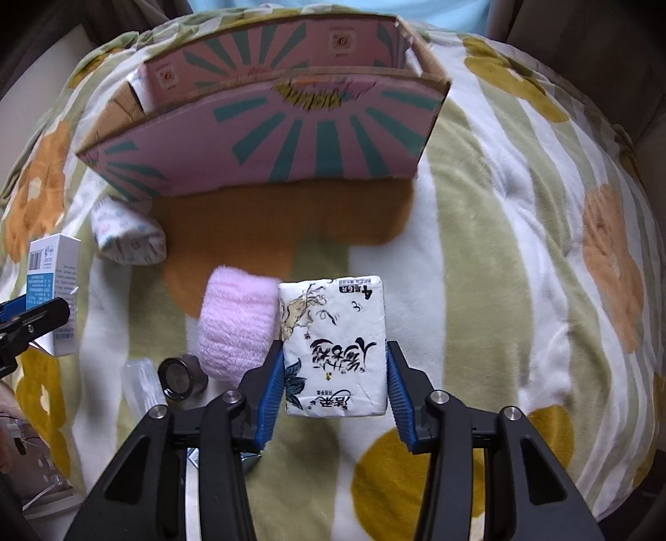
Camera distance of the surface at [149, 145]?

I'd say 0.141 metres.

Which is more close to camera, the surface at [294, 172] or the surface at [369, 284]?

Closer: the surface at [369, 284]

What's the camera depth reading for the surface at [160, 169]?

I'd estimate 0.171 metres.

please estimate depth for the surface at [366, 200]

The surface at [366, 200] sits about 0.195 metres away.

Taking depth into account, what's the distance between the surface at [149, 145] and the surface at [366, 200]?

Close to 0.186 metres.

